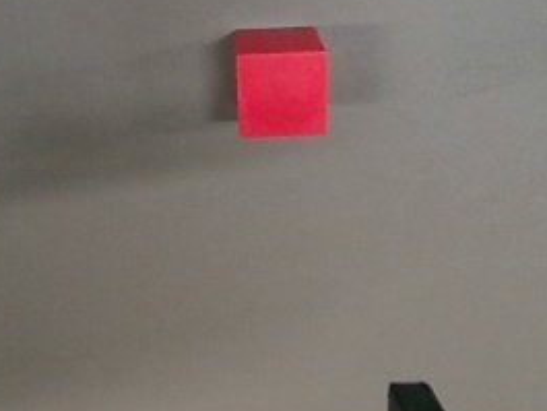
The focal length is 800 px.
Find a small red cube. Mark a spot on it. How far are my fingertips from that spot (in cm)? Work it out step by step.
Where the fingertips would meet: pixel (154, 397), depth ≈ 16.4 cm
Small red cube: pixel (281, 71), depth ≈ 31.2 cm
Forward = object depth - fingertip depth = 31.2 - 16.4 = 14.8 cm
Right of the fingertips ≈ 4.0 cm
Down from the fingertips ≈ -7.3 cm
Distance = √(forward² + right² + down²) = √(14.8² + 4.0² + (-7.3)²) = 17.0 cm
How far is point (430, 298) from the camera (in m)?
0.387
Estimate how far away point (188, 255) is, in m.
0.378
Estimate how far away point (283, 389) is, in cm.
40.6
